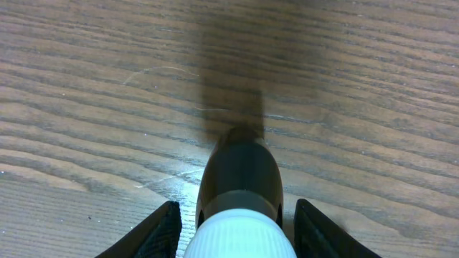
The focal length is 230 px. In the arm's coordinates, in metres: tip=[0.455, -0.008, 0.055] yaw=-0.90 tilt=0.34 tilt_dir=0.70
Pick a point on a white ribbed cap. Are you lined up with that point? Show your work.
White ribbed cap: pixel (239, 233)
Spot straight below the gripper: (230, 168)
Error right in the picture ≈ 0.003 m
Error up in the picture ≈ 0.012 m (measured parallel to the ground, though from here the point appears below the landing spot)
Picture right, in the arm's axes = (cos(yaw), sin(yaw)) = (cos(-0.90), sin(-0.90)) = (0.622, -0.783)
Picture up, in the arm's axes = (-sin(yaw), cos(yaw)) = (0.783, 0.622)
Move = error right × picture right + error up × picture up = 0.003 × (0.622, -0.783) + 0.012 × (0.783, 0.622) = (0.011, 0.005) m
Target = tip + move = (0.455, -0.008) + (0.011, 0.005) = (0.466, -0.003) m
Distance to move = √(0.011² + 0.005²) = 0.012 m
Lined up (within 0.02 m)? 0.012 < 0.02, so yes
